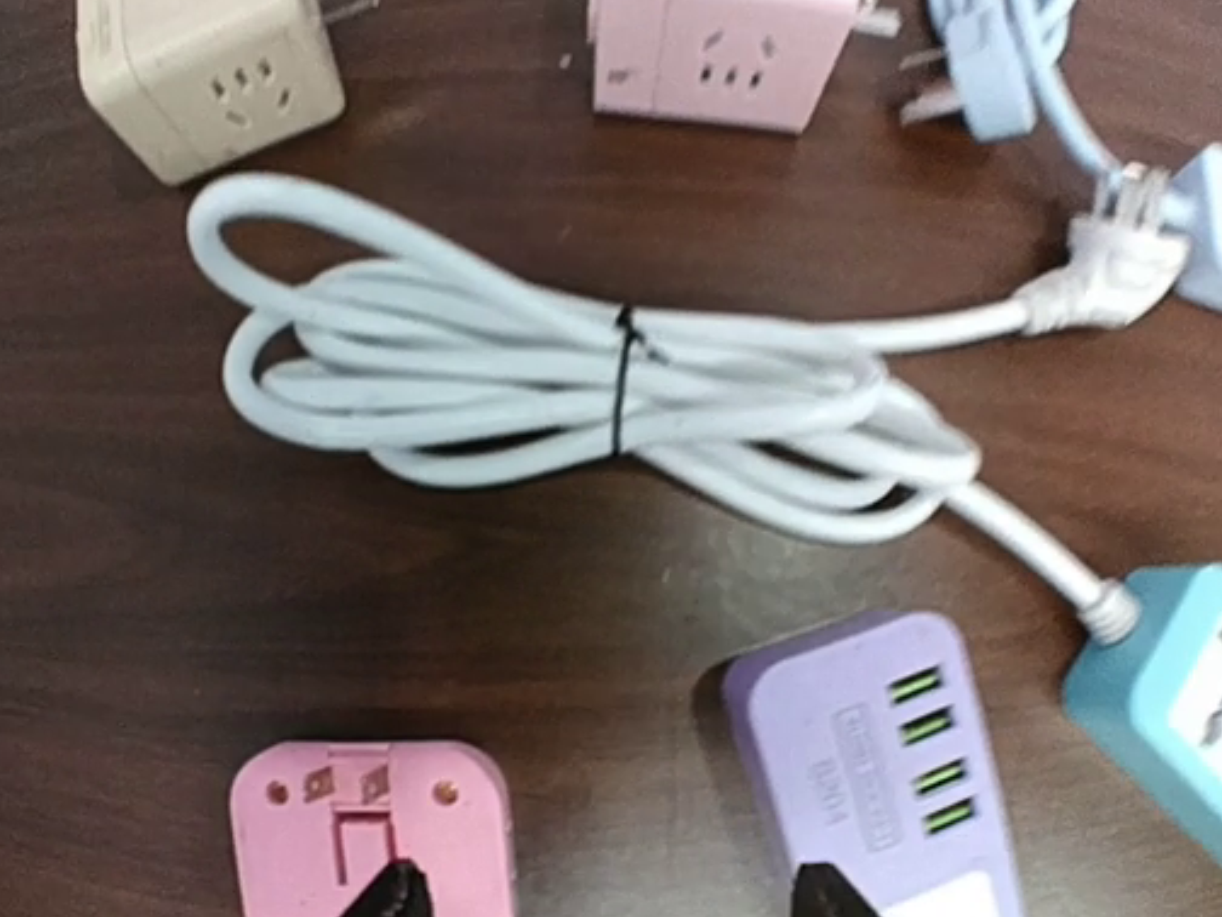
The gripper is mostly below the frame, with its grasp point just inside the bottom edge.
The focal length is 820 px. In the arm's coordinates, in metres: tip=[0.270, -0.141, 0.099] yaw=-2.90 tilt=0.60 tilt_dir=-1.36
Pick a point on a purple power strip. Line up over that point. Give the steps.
Purple power strip: at (859, 728)
Going straight down, the gripper lands at: (602, 773)
Gap right in the picture ≈ 0.053 m
Gap up in the picture ≈ 0.013 m
Picture right, in the arm's axes = (cos(yaw), sin(yaw)) = (cos(-2.90), sin(-2.90)) = (-0.971, -0.239)
Picture up, in the arm's axes = (-sin(yaw), cos(yaw)) = (0.239, -0.971)
Move = gap right × picture right + gap up × picture up = 0.053 × (-0.971, -0.239) + 0.013 × (0.239, -0.971) = (-0.048, -0.025) m
Goal = tip + move = (0.270, -0.141) + (-0.048, -0.025) = (0.222, -0.166) m
Length of the move = √((-0.048)² + (-0.025)²) = 0.054 m
Already lined up (within 0.02 m)? 0.054 ≥ 0.02, so no
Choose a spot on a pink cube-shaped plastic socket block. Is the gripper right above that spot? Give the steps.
Pink cube-shaped plastic socket block: at (326, 813)
Going straight down, the gripper lands at: (602, 773)
Gap right in the picture ≈ -0.063 m
Gap up in the picture ≈ -0.009 m
Picture right, in the arm's axes = (cos(yaw), sin(yaw)) = (cos(-2.90), sin(-2.90)) = (-0.971, -0.239)
Picture up, in the arm's axes = (-sin(yaw), cos(yaw)) = (0.239, -0.971)
Move = gap right × picture right + gap up × picture up = -0.063 × (-0.971, -0.239) + (-0.009) × (0.239, -0.971) = (0.059, 0.024) m
Goal = tip + move = (0.270, -0.141) + (0.059, 0.024) = (0.329, -0.117) m
Length of the move = √(0.059² + 0.024²) = 0.064 m
Lined up (within 0.02 m)? 0.064 ≥ 0.02, so no
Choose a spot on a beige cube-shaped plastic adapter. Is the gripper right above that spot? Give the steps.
Beige cube-shaped plastic adapter: at (202, 42)
Going straight down, the gripper lands at: (602, 773)
Gap right in the picture ≈ -0.095 m
Gap up in the picture ≈ 0.162 m
Picture right, in the arm's axes = (cos(yaw), sin(yaw)) = (cos(-2.90), sin(-2.90)) = (-0.971, -0.239)
Picture up, in the arm's axes = (-sin(yaw), cos(yaw)) = (0.239, -0.971)
Move = gap right × picture right + gap up × picture up = -0.095 × (-0.971, -0.239) + 0.162 × (0.239, -0.971) = (0.131, -0.135) m
Goal = tip + move = (0.270, -0.141) + (0.131, -0.135) = (0.401, -0.276) m
Length of the move = √(0.131² + (-0.135)²) = 0.188 m
Lined up (within 0.02 m)? 0.188 ≥ 0.02, so no
